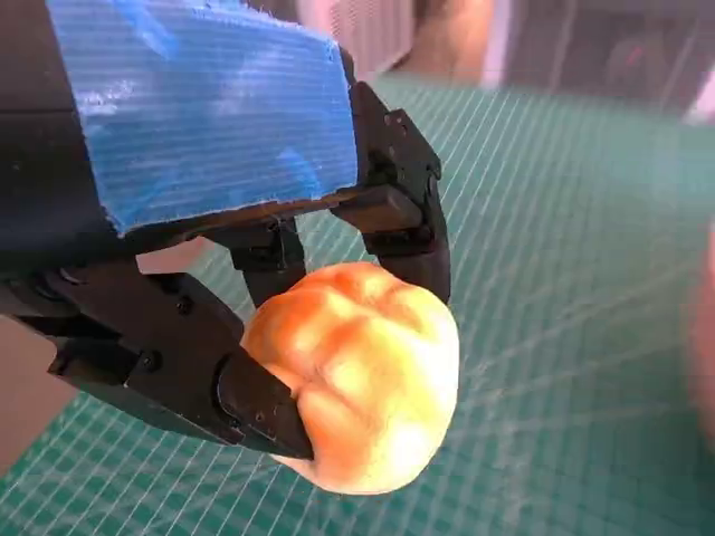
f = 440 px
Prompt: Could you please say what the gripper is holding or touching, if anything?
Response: It is holding a lumpy, rounded object that is orange to pale yellow.

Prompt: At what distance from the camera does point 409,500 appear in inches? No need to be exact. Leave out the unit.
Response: 7

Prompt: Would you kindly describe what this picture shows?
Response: A black robotic hand with a blue patch on it is holding a lumpy, orange, rounded object above a green surface marked with a grid of pale lines.

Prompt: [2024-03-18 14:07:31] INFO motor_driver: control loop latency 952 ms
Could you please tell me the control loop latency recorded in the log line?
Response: The recorded control loop latency is 952 ms.

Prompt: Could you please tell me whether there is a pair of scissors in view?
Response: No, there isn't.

